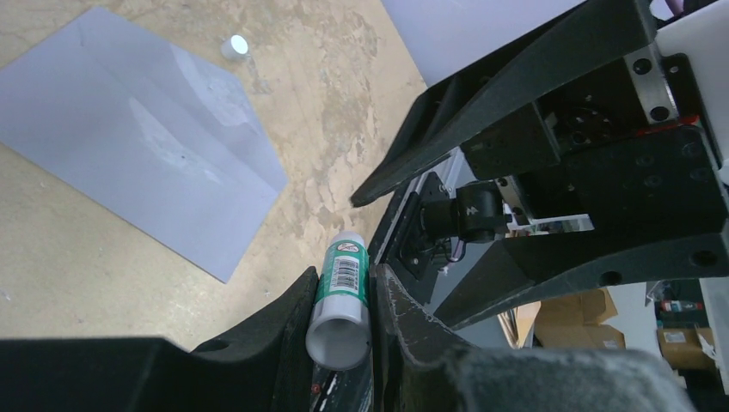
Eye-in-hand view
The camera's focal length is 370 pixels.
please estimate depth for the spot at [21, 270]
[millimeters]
Around 241 mm
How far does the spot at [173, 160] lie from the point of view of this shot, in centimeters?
Around 32.4 cm
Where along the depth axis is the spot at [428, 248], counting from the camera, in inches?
Around 23.7 in
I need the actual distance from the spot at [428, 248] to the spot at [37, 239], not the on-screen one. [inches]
Around 18.9 in
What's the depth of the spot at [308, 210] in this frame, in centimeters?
Around 44.2 cm
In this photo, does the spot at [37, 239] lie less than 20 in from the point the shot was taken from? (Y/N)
Y
